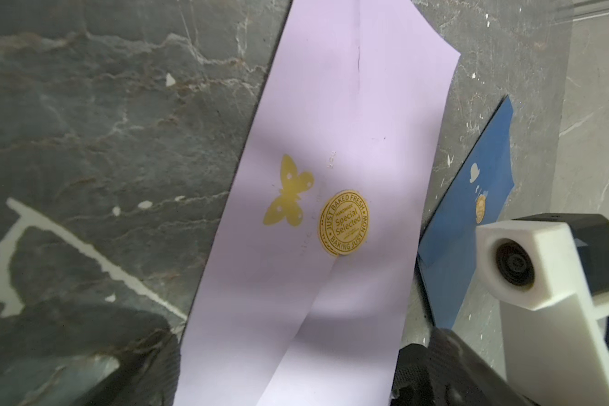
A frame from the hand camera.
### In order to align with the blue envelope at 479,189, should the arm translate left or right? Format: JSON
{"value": "right"}

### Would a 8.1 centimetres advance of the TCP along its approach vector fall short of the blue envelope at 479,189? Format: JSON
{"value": true}

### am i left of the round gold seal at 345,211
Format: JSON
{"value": true}

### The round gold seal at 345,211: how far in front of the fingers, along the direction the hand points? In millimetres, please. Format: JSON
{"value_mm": 66}

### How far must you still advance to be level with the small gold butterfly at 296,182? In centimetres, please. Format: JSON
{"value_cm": 5.0}

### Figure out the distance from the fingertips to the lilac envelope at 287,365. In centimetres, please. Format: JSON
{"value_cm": 4.5}

